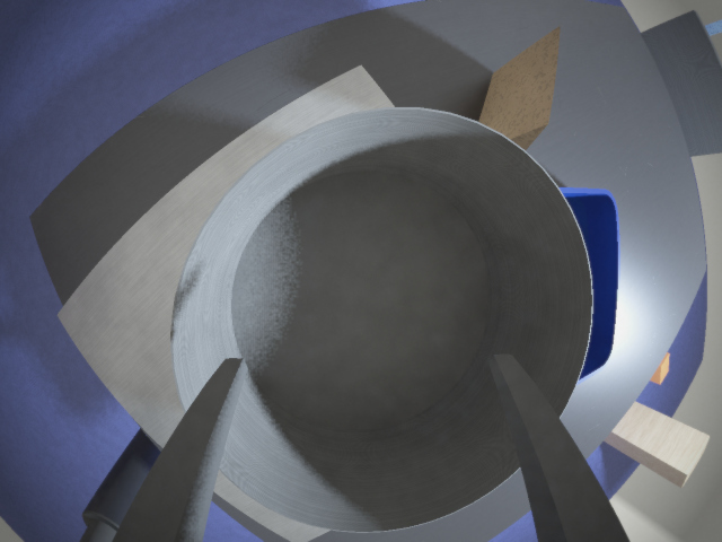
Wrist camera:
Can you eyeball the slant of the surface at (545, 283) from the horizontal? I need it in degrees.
roughly 90°
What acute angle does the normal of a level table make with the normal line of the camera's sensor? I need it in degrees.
roughly 13°
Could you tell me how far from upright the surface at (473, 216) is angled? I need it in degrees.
roughly 1°
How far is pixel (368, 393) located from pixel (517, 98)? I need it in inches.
roughly 12.2 inches
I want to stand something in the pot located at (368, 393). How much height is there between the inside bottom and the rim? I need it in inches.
roughly 5.1 inches
